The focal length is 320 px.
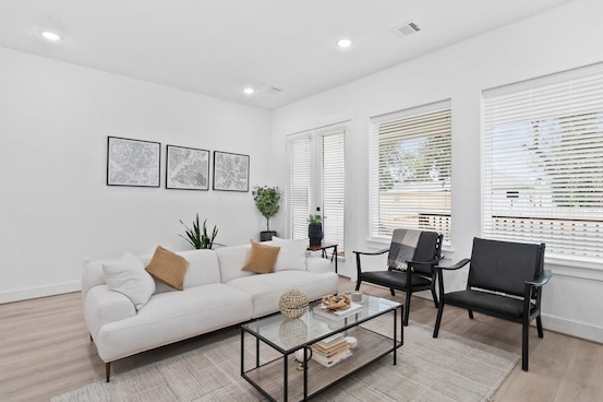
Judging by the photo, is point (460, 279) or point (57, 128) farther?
point (57, 128)

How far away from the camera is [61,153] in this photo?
14.0 feet

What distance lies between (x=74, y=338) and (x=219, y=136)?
11.9ft

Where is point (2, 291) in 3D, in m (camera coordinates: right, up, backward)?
(-3.45, -1.04, -3.94)

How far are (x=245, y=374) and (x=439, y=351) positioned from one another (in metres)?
1.54

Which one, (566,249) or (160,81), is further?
(160,81)

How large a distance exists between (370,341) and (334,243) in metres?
2.66

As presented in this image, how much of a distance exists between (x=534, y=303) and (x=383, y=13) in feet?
9.48

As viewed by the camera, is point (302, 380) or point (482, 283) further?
point (482, 283)

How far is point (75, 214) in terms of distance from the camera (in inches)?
172

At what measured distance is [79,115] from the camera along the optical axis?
14.4 feet

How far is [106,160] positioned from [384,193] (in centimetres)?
389

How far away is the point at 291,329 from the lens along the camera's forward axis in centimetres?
212

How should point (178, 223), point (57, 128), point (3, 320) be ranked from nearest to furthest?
point (3, 320), point (57, 128), point (178, 223)

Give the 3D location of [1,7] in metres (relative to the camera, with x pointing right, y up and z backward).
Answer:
(-2.77, 1.80, -3.08)

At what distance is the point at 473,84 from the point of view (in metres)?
3.39

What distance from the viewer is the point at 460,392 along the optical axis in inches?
79.5

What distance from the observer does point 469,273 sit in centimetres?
306

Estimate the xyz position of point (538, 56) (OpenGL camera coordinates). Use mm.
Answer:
(2273, 1388, -2929)

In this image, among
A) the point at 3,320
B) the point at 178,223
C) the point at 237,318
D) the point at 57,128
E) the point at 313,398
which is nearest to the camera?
the point at 313,398

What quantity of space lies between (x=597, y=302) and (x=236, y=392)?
3021 millimetres

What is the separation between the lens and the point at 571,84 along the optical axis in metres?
2.79

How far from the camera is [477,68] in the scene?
336 cm
